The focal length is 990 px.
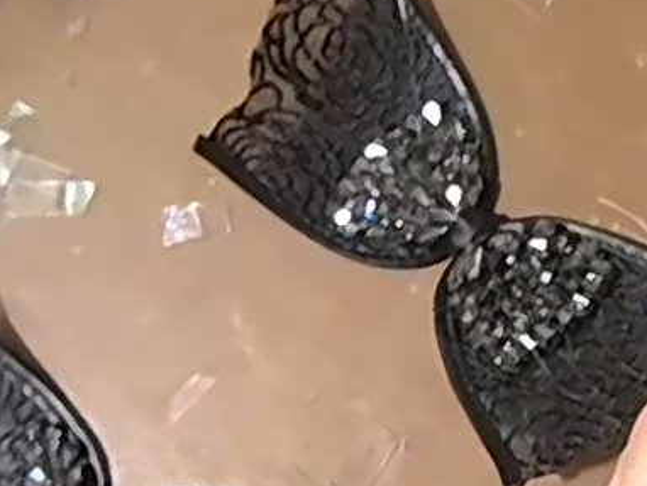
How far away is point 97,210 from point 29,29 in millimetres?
73

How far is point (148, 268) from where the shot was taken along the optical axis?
1.137 ft

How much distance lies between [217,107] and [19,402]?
11.7cm

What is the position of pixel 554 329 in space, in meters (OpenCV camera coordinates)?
(0.071, 0.027, 0.300)

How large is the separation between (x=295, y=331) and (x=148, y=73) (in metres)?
0.108

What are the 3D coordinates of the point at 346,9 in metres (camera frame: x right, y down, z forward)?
(0.008, -0.078, 0.336)

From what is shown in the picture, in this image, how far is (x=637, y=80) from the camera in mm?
331

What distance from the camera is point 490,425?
29.0cm

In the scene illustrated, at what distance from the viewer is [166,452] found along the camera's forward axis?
328mm

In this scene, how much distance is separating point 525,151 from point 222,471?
0.471 feet

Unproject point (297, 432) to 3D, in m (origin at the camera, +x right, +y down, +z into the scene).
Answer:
(-0.008, 0.061, 0.322)

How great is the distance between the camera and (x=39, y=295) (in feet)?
1.146

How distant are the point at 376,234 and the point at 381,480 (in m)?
0.079

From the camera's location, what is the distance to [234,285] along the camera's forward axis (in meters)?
0.340

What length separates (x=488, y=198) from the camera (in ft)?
1.056

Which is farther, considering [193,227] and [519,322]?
[193,227]

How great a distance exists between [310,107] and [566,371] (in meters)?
0.121

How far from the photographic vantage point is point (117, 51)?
36.8cm

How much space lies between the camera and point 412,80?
33.9 cm

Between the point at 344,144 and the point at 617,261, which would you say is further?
the point at 344,144
